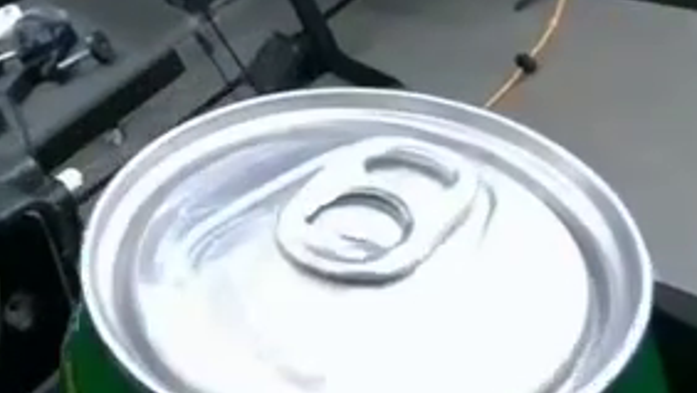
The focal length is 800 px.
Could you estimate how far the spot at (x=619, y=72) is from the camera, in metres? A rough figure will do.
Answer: 2.11 metres.
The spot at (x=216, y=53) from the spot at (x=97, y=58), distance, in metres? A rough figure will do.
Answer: 2.21 metres.
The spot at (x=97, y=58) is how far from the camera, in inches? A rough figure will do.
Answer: 37 inches.
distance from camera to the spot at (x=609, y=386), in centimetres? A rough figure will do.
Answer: 8 centimetres.
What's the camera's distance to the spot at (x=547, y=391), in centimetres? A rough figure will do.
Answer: 8 centimetres.
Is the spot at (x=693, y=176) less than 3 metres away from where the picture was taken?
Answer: Yes.
